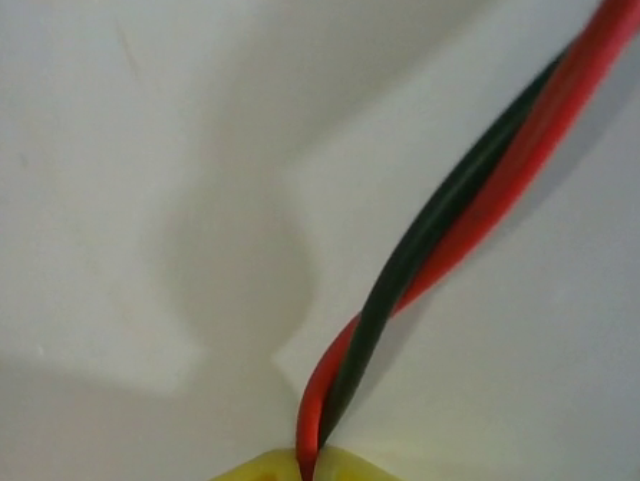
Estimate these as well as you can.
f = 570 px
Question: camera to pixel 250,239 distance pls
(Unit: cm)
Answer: Around 7 cm.

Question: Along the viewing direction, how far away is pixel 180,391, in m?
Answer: 0.09 m from the camera.

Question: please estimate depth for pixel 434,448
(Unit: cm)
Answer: I'd estimate 8 cm.

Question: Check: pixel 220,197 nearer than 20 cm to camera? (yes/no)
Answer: yes

